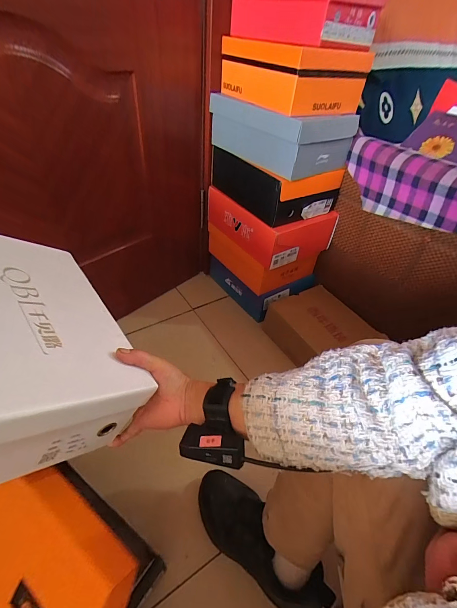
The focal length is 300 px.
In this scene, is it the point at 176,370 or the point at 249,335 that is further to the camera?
the point at 249,335

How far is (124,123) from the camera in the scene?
2.305 ft

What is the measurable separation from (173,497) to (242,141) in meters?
0.831

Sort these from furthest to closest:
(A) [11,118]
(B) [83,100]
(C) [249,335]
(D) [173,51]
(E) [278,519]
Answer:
(C) [249,335] > (D) [173,51] > (B) [83,100] > (A) [11,118] > (E) [278,519]

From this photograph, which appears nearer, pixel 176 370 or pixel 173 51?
pixel 176 370

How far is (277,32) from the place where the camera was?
583 millimetres

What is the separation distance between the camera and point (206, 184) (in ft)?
3.097

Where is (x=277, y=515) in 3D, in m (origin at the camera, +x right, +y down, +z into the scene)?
(0.078, 0.336, 0.483)

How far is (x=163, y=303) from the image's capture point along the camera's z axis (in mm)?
1042

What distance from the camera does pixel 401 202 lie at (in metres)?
0.700

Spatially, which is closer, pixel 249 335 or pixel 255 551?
pixel 255 551

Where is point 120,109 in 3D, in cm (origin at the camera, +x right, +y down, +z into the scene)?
(-23.8, -43.0, 67.1)

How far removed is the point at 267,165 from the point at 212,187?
8.47 inches

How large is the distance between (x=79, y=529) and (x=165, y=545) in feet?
0.901

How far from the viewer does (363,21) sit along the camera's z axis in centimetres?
61.7

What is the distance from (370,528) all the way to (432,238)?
2.030 feet

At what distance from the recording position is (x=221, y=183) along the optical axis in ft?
2.969

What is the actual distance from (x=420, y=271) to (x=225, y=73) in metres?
0.682

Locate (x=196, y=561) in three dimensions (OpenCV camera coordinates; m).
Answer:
(-0.058, 0.477, 0.563)

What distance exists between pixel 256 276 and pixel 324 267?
241mm

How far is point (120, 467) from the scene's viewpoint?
2.117 feet

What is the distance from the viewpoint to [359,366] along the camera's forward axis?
304 mm

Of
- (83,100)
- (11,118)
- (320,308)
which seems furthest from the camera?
(320,308)
